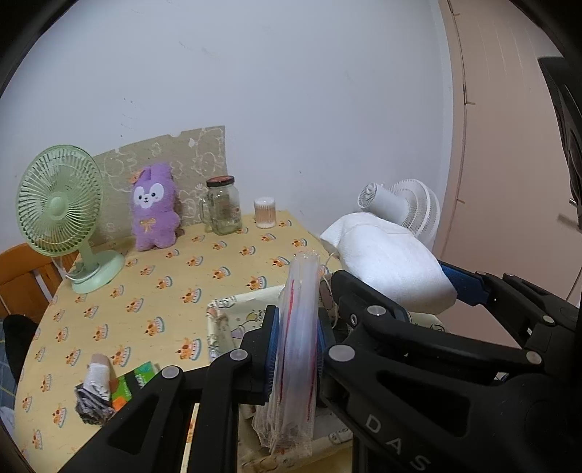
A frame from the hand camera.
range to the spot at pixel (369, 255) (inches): 4.7
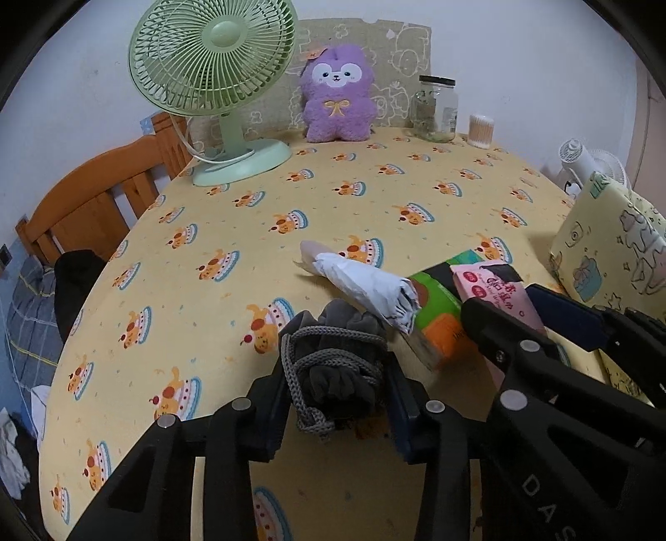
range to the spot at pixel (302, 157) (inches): 14.0
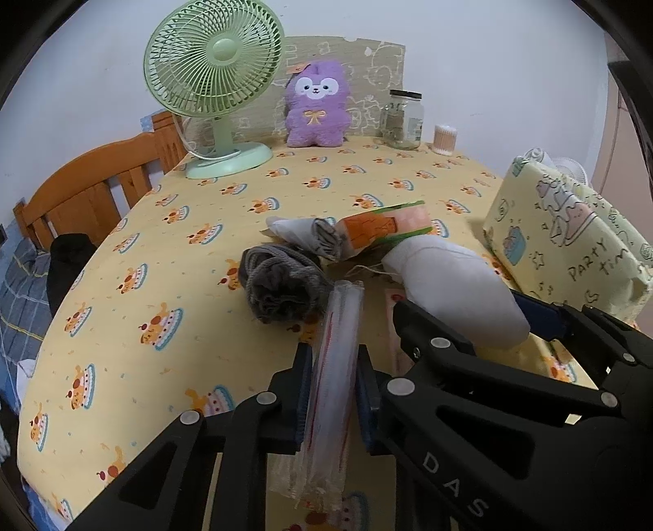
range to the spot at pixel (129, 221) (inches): 10.5
